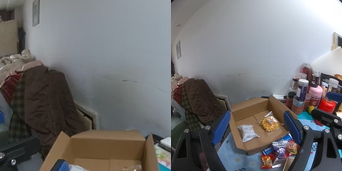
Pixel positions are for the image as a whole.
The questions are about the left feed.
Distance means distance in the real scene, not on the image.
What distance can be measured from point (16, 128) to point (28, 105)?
142mm

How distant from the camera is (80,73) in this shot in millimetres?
1122

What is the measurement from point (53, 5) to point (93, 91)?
3.187 ft

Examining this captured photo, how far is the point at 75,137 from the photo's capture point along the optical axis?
1.568ft

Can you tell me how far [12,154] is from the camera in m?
0.118

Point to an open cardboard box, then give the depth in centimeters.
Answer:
(108, 144), 45.7 centimeters

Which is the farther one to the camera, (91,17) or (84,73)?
(84,73)

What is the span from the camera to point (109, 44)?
80.8 centimetres

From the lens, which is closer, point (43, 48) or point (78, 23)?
point (78, 23)

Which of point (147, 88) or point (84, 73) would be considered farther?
point (84, 73)

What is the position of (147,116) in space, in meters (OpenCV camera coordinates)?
(0.273, 0.133, 0.659)

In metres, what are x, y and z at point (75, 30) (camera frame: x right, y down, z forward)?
(-0.081, -0.386, 1.086)

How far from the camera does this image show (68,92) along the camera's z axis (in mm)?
993

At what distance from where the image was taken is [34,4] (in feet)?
6.317

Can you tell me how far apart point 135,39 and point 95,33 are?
0.300 metres

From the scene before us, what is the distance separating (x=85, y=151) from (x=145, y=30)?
0.512 meters

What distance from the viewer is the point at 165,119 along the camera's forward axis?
576 millimetres

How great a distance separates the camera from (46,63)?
5.818 ft
